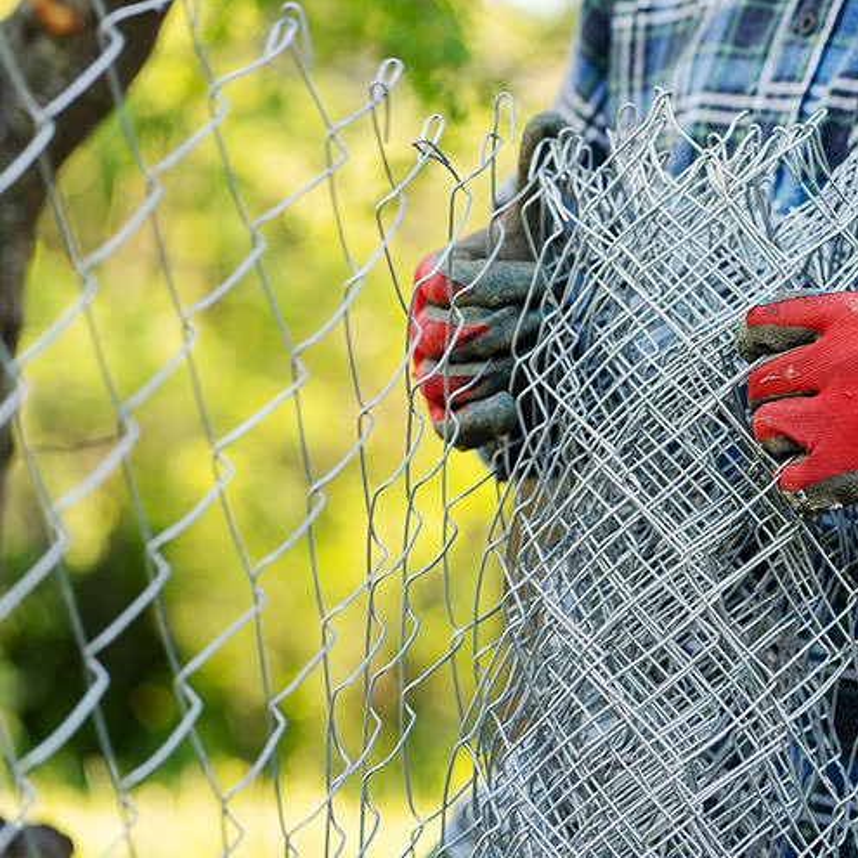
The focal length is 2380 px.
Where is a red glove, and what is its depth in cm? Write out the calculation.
Location: (482, 312)
Edges: (451, 441), (538, 115)
Apparent size = √((538 - 451)² + (441 - 115)²) = 337 px
Physical size ≈ 17.9 cm
Depth = focal length · physical size / apparent size = 2380 · 17.9 / 337 = 126.4 cm
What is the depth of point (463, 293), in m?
1.238
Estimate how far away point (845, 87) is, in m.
1.321
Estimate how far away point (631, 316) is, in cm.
114.6
